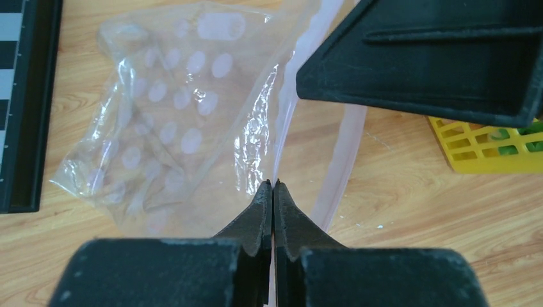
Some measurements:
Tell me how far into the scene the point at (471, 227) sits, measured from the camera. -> About 32.8 cm.
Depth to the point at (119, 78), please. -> About 34.4 cm.
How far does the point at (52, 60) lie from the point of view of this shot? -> About 34.3 cm.
